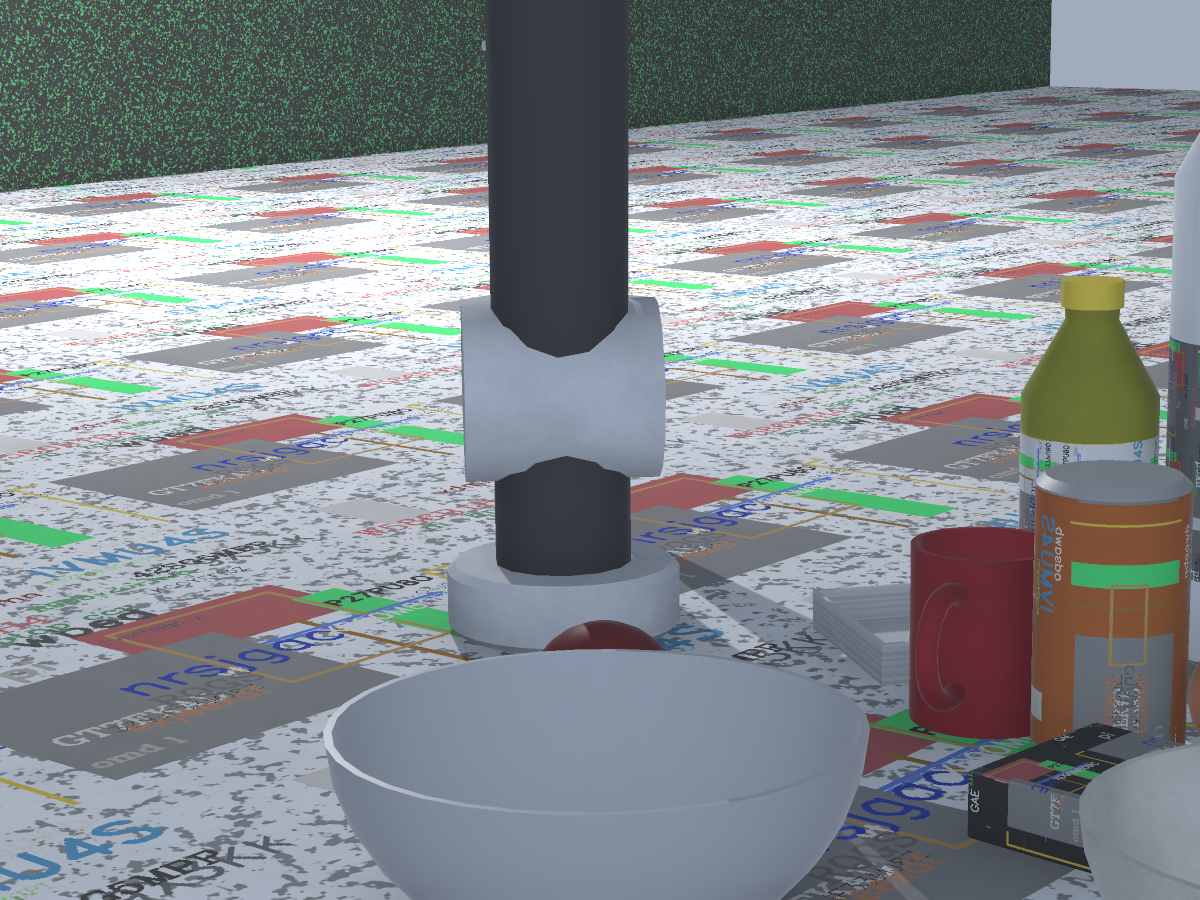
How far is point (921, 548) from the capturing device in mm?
1122

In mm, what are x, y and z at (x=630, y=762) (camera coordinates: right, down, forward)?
(12, 122, 984)

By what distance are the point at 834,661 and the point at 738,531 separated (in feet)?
0.930

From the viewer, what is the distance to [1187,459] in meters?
1.215

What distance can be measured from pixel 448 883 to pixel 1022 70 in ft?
17.471

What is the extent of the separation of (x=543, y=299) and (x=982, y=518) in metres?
0.417

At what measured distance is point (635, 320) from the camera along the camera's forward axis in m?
1.256

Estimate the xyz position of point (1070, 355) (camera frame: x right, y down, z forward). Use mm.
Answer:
(225, -45, 1207)

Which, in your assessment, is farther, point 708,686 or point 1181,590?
point 1181,590

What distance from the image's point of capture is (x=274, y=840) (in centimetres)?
99.8

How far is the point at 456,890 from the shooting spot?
2.737 feet

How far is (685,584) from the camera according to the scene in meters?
1.388

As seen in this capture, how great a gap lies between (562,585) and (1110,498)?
31.2 cm

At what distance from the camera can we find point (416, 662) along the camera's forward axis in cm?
124.4

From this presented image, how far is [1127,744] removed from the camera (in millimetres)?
1013

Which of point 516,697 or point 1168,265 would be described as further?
point 1168,265

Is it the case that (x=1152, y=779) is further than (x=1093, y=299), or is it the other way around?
(x=1093, y=299)
